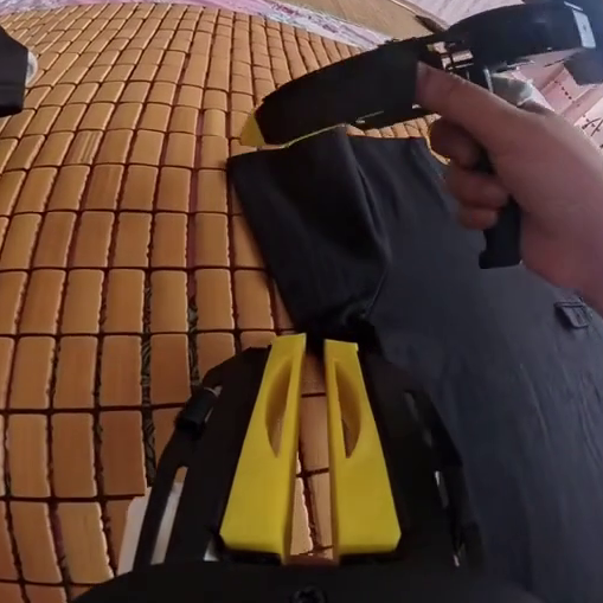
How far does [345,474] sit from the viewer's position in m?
0.07

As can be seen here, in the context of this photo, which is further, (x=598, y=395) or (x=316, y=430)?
(x=598, y=395)

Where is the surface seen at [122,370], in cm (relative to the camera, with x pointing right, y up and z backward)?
(-9.0, -3.2, -15.3)

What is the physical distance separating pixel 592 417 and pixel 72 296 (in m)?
0.48

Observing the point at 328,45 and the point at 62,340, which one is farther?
the point at 328,45

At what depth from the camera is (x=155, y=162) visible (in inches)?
8.59

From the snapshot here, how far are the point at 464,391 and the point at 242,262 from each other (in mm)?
180

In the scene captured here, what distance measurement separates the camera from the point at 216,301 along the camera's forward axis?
0.620 feet

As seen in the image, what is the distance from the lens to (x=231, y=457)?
7.3 cm

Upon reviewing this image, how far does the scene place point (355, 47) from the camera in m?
0.50

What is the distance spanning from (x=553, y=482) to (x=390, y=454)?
0.882 feet

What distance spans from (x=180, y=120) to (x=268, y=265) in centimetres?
15.5

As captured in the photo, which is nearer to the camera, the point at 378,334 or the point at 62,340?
the point at 62,340

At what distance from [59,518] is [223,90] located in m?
0.35

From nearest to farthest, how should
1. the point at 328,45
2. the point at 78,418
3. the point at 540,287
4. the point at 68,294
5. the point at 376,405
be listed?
the point at 376,405 → the point at 78,418 → the point at 68,294 → the point at 540,287 → the point at 328,45

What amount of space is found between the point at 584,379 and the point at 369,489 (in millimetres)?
390

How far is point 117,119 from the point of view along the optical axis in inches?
8.99

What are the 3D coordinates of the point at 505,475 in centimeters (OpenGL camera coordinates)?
(15.2, -12.7, -19.7)

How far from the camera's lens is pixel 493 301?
282mm

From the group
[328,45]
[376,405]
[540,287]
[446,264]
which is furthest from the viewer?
[328,45]

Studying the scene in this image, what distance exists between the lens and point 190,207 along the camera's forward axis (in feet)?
0.69

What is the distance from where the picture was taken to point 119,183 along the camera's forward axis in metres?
0.20

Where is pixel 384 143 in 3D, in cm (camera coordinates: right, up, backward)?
(8.5, 16.8, -32.8)
